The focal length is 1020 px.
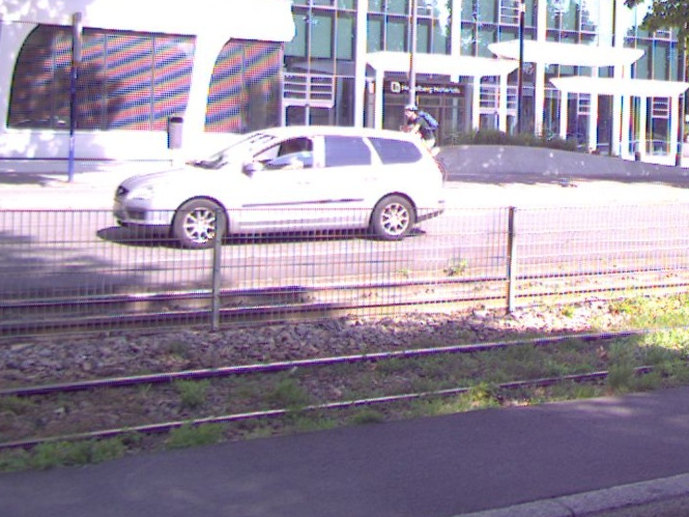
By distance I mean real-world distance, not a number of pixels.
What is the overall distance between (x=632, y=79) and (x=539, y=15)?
726 cm

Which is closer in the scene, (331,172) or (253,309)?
(253,309)

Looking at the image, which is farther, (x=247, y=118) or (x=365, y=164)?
(x=247, y=118)

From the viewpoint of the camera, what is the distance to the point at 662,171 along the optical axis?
29.4m

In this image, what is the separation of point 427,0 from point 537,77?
8.31 metres

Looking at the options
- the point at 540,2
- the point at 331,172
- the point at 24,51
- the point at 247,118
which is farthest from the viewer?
the point at 540,2

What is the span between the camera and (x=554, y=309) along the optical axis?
852 cm

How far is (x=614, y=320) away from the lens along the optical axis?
8.03m

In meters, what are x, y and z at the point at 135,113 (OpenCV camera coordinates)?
(-6.54, -4.49, 33.91)

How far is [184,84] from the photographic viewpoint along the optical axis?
3412 cm

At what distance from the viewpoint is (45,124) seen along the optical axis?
3283 centimetres

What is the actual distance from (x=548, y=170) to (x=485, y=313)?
66.9ft

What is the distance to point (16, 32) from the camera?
32.3 metres

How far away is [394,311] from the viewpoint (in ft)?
27.2

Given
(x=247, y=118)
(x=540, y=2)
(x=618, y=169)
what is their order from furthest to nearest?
1. (x=540, y=2)
2. (x=247, y=118)
3. (x=618, y=169)

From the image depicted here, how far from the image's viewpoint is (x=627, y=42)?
2010 inches

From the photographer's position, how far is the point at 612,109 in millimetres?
62376

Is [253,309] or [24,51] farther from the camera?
[24,51]

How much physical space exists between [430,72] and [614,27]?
14320 mm

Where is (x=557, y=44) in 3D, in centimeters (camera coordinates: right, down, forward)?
(1090, -1047, 5070)

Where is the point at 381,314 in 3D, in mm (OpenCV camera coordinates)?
(314, 422, 8293)

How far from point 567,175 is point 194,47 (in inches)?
552

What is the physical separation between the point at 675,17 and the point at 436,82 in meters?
28.3
